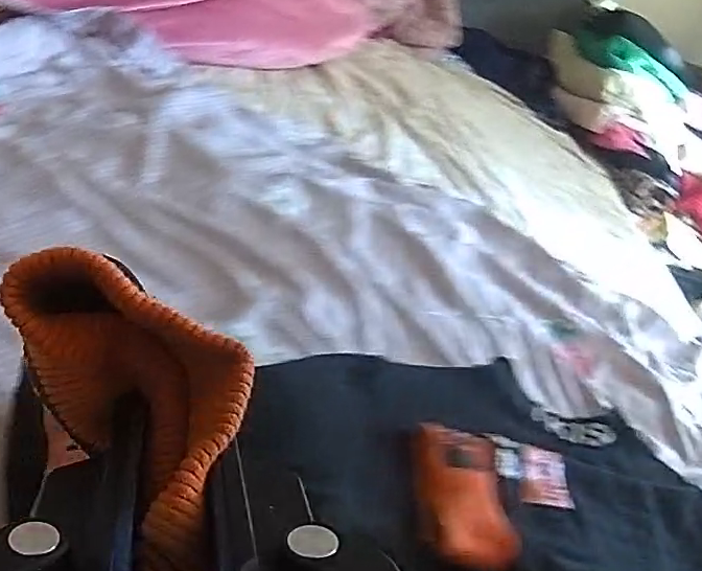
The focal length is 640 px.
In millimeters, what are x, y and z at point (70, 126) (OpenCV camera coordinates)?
(-223, -131, 475)

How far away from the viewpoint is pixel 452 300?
531 mm

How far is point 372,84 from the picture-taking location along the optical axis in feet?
3.684

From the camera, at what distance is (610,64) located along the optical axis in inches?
69.43

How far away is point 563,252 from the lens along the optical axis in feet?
2.929

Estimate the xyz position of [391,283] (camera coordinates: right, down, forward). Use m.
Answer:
(0.032, -0.001, 0.505)

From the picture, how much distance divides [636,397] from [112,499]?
0.601 metres

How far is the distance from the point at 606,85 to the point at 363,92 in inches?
40.53

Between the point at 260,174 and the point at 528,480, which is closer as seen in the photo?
the point at 528,480

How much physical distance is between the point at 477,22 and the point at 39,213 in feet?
6.152

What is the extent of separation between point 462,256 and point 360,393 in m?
0.272

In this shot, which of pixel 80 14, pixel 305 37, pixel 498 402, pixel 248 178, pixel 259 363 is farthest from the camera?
pixel 305 37

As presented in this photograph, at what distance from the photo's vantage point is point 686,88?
5.782ft

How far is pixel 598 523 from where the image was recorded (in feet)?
1.319

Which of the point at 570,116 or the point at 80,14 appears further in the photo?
the point at 570,116

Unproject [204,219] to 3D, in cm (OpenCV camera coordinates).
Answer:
(-10.3, -4.7, 44.6)

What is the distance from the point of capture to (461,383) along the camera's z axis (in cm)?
43.5

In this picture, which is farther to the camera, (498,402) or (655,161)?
(655,161)

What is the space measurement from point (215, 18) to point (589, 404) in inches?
25.95

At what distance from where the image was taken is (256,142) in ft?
2.009

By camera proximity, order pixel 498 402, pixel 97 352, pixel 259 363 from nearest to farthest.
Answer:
pixel 97 352 < pixel 259 363 < pixel 498 402

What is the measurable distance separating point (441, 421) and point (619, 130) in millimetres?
1589

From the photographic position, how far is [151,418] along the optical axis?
0.335ft
